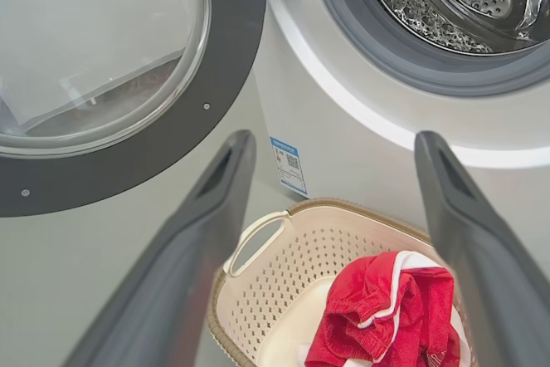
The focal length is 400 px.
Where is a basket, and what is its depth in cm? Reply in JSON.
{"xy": [270, 294], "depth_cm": 53.2}
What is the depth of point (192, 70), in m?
0.403
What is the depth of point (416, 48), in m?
0.484
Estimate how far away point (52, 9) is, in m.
0.337
